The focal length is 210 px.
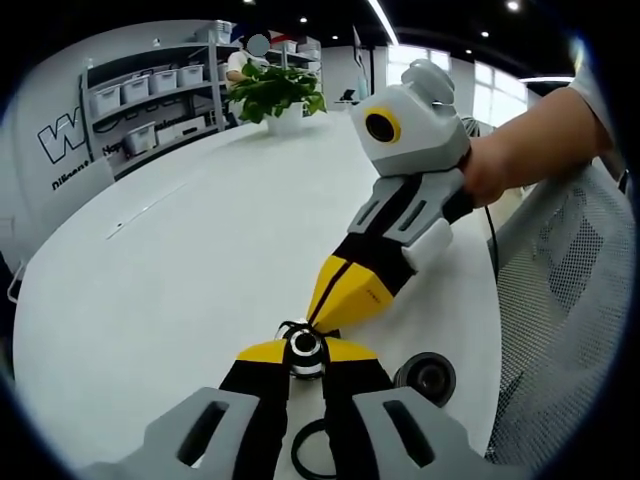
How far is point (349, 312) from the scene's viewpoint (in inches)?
4.51

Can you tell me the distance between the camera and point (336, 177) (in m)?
0.363

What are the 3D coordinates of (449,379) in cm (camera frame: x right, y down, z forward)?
(8.4, 8.5, 9.2)

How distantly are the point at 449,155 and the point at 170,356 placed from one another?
0.246m

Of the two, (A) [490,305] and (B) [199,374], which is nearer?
(B) [199,374]

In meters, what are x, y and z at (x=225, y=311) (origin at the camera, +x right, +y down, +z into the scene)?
(-0.076, 0.057, 0.161)

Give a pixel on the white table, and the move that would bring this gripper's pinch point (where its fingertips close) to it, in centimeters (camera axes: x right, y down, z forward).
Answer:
(201,270), offset (-12.2, -3.1, 8.2)

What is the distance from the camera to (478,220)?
0.259 m

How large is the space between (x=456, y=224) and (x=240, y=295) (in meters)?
0.283

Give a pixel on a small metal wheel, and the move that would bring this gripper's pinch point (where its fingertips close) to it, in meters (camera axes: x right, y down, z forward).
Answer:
[304, 344], offset (-0.010, 0.005, 0.007)

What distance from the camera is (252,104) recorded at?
60.1cm

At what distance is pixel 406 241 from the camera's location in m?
0.103

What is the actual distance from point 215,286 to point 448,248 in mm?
254

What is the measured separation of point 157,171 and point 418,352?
81.6 cm

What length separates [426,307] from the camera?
157mm

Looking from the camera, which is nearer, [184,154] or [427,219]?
[427,219]

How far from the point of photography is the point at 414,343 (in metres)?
0.134

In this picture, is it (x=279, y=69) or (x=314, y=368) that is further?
(x=279, y=69)

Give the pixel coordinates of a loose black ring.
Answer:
(296, 450)

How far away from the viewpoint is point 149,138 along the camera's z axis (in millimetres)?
1445
